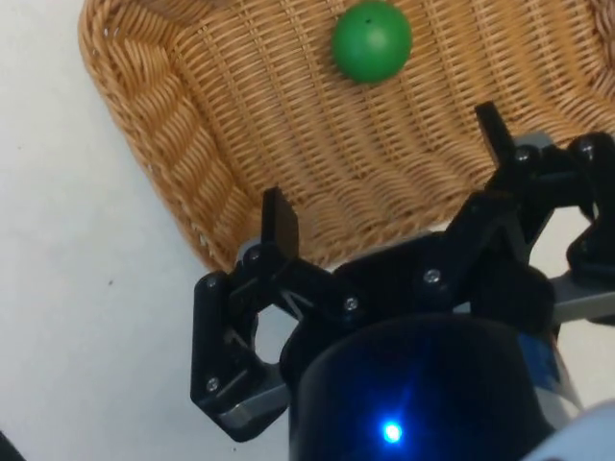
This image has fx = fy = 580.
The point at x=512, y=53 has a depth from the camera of 35 cm.
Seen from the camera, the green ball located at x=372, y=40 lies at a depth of 33 cm.
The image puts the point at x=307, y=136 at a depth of 37 cm.
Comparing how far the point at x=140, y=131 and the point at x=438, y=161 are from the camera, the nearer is the point at x=140, y=131.
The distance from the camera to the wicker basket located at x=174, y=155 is 34 cm.
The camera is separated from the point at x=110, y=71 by 30 cm.
